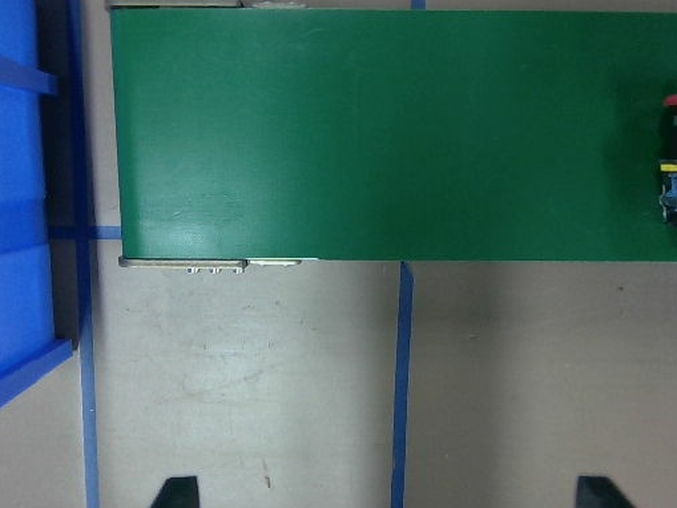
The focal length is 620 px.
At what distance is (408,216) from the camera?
382 mm

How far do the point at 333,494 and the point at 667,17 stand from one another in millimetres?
402

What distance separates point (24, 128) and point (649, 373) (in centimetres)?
48.2

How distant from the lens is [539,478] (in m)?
0.48

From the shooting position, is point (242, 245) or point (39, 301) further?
point (39, 301)

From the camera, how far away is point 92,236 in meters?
0.46

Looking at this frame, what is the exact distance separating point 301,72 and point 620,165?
0.20 meters

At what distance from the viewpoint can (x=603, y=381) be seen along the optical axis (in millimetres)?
469

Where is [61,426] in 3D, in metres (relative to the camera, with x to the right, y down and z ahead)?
(-0.214, 0.134, 0.477)

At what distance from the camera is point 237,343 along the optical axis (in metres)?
0.47

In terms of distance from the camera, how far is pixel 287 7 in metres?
0.37

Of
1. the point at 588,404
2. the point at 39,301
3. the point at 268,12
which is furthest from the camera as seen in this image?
the point at 588,404

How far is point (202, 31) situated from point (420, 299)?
0.24 meters

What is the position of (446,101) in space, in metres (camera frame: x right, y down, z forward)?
(0.065, -0.092, 0.374)

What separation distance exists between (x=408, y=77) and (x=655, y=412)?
32.2 cm

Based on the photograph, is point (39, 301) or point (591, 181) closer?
point (591, 181)

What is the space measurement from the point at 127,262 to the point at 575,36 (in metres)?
0.31

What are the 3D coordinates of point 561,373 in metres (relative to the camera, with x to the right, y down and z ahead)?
(0.171, 0.091, 0.468)

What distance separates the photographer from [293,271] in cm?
45.9

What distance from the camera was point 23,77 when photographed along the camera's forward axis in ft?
1.28

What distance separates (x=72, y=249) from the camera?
45.8 centimetres

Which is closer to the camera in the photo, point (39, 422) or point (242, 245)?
point (242, 245)

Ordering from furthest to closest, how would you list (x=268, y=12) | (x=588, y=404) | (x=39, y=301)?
(x=588, y=404) > (x=39, y=301) > (x=268, y=12)
